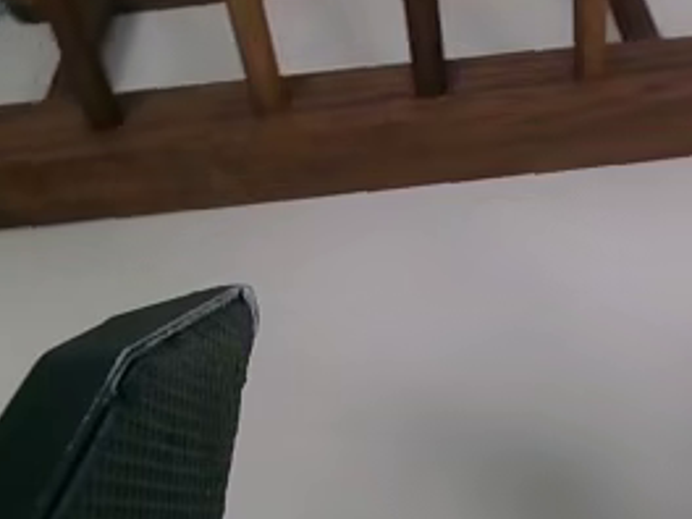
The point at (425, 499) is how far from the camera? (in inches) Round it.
7in.
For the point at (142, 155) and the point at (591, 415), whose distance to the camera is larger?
The point at (142, 155).
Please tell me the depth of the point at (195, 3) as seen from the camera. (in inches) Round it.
13in.
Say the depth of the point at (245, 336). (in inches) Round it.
4in.
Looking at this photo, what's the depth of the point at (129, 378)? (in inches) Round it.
3in.
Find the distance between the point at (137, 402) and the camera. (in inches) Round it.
3in.
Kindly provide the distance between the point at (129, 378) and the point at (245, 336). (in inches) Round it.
1in.
